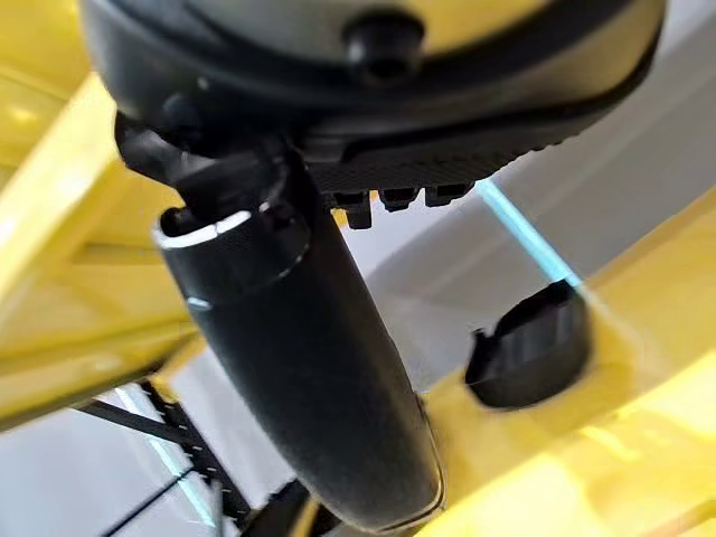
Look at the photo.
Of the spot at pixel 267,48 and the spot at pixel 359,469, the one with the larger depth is the spot at pixel 359,469.
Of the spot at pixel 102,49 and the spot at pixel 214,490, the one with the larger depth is the spot at pixel 214,490.
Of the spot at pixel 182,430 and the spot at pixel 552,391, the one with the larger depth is the spot at pixel 182,430.
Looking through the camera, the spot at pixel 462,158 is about 6.4 centimeters away.
